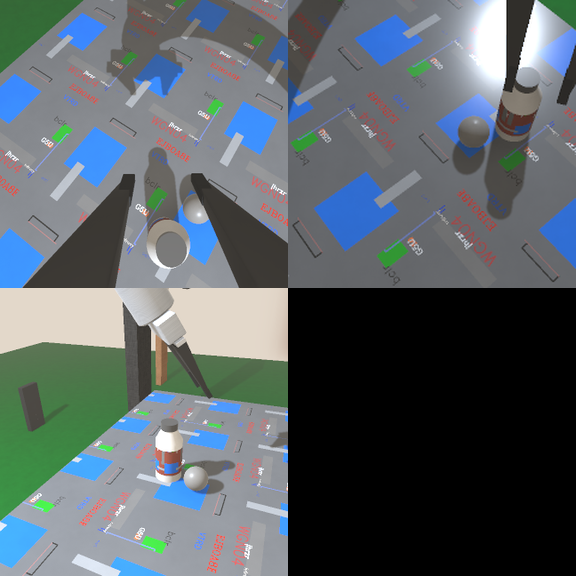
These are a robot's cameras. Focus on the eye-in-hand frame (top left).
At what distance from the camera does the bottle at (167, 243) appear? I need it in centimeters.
18.6 cm

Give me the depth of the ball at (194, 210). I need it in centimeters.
26.2 cm

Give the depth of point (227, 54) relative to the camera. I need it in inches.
15.6 in

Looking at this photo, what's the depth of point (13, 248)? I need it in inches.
11.6 in

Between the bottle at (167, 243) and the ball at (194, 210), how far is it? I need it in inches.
3.5 in

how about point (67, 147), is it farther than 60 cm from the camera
No

